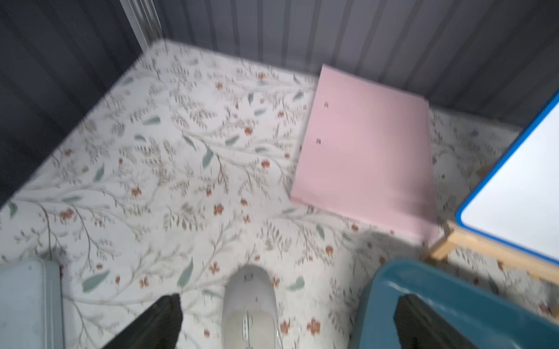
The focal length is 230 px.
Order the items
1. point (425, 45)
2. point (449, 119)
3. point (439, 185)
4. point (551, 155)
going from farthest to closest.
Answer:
point (449, 119) → point (425, 45) → point (439, 185) → point (551, 155)

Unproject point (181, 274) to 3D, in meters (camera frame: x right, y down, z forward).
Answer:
(-0.129, 0.123, 0.302)

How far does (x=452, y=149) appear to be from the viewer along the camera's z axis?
0.440 meters

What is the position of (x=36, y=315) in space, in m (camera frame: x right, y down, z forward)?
(-0.257, 0.140, 0.246)

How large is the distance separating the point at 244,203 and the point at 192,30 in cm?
42.8

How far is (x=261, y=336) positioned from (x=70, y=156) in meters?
0.388

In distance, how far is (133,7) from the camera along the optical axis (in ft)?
1.638

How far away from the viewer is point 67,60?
408 millimetres

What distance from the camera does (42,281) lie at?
26.3cm

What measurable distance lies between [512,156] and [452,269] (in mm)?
185

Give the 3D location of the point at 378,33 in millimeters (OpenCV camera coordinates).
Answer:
(192, -255, 439)

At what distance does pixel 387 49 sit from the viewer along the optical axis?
0.456m

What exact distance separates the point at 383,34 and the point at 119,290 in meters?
0.577

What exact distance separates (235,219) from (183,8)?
0.458 m

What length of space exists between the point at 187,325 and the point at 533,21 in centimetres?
66.8

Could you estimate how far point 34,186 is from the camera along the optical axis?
0.345 m

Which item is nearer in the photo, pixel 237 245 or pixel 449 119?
pixel 237 245

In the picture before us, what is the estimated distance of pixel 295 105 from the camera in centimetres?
46.6

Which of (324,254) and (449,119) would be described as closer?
(324,254)

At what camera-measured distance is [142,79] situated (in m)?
0.470

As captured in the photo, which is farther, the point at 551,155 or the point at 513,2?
the point at 513,2

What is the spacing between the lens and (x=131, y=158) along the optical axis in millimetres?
380

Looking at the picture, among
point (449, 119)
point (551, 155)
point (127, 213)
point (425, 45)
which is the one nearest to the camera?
point (551, 155)
